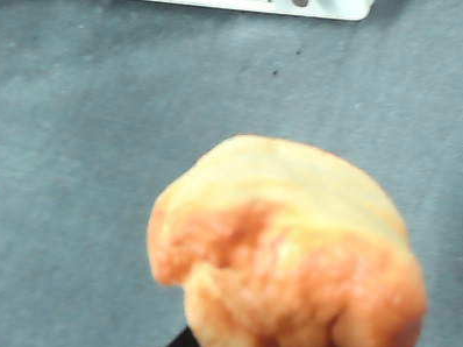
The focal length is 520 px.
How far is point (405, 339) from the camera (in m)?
0.077
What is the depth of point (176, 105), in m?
0.379
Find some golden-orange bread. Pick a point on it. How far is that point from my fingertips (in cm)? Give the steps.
Where the fingertips would meet: at (279, 301), depth ≈ 12.3 cm
Golden-orange bread: at (283, 241), depth ≈ 7.8 cm
Forward = object depth - fingertip depth = 7.8 - 12.3 = -4.5 cm
Right of the fingertips ≈ 0.0 cm
Down from the fingertips ≈ -2.0 cm
Straight-line distance = √(forward² + right² + down²) = √((-4.5)² + 0.0² + (-2.0)²) = 4.9 cm
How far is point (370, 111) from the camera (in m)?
0.339
